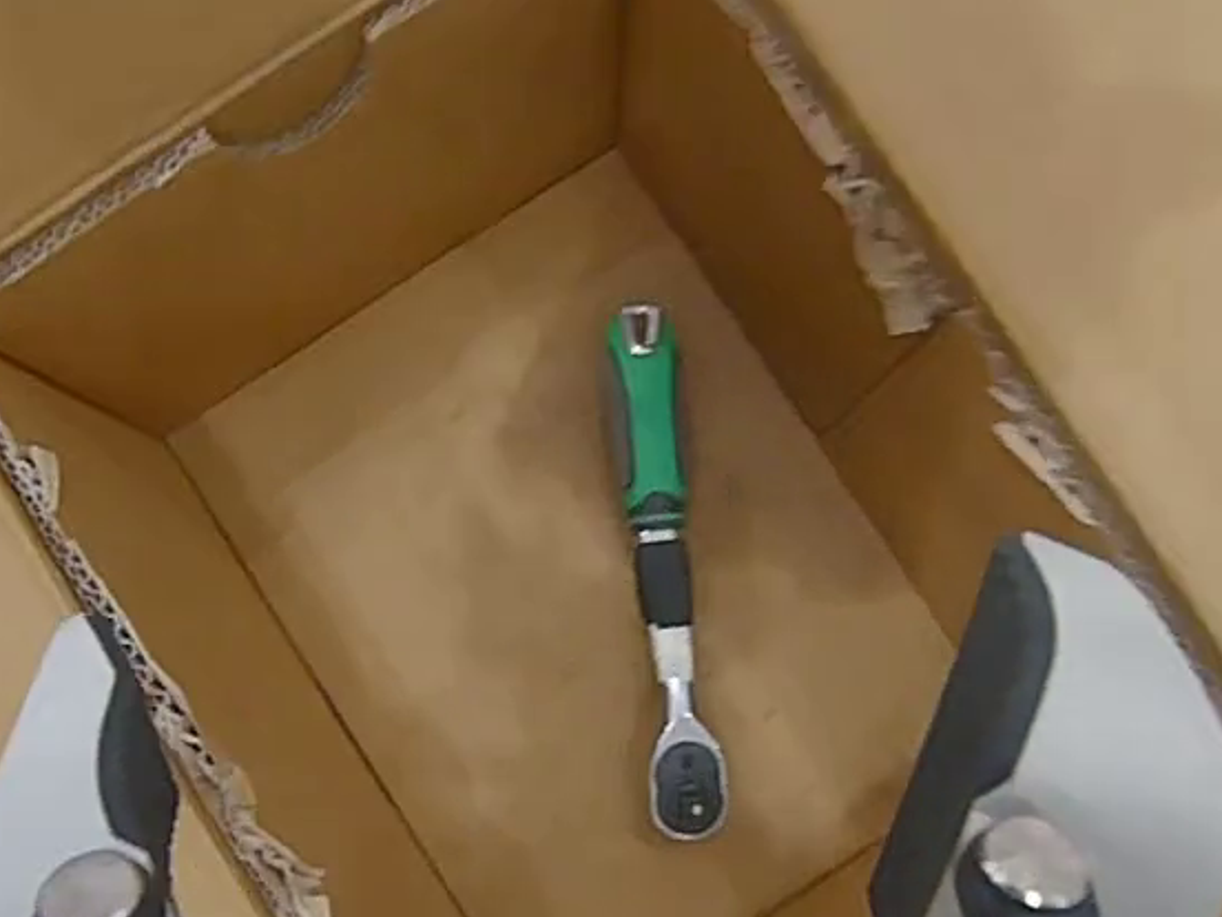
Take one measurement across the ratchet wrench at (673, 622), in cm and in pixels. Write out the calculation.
Physical size ~ 20.4 cm
Edges: (644, 305), (693, 841)
Size in pixels = sqrt((693 - 644)**2 + (841 - 305)**2) = 538 px
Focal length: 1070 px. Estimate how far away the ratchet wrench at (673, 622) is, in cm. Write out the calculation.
Depth = focal length * physical size / size in pixels = 1070 * 20.4 / 538 = 40.6 cm
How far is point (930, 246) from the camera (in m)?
0.271
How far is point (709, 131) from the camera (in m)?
0.352
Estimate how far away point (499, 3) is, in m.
0.317
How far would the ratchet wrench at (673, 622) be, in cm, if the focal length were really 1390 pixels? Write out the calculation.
Depth = focal length * physical size / size in pixels = 1390 * 20.4 / 538 = 52.7 cm
